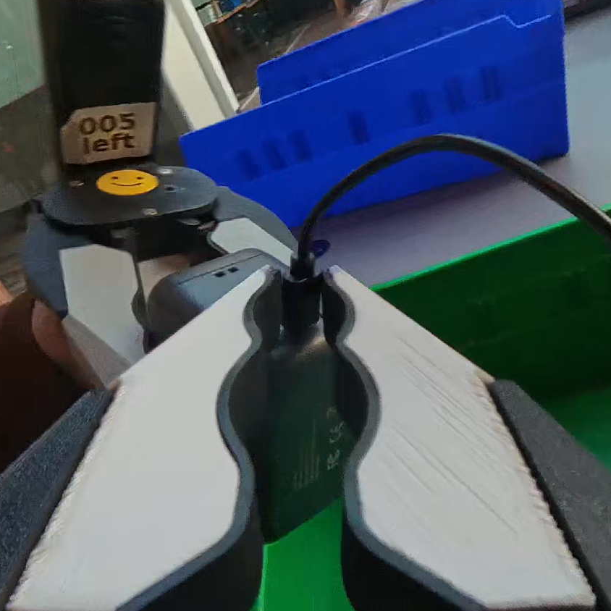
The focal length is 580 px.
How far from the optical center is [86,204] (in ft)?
0.786

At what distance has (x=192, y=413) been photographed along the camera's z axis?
3.52 inches

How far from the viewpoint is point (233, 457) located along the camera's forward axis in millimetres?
81

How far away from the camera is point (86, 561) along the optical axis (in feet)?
0.218

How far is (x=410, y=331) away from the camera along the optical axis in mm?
110

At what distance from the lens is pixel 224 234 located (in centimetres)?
24.0

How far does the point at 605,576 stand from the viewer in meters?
0.066

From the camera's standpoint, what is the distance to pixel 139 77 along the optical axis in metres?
0.241

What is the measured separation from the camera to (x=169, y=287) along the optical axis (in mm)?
171
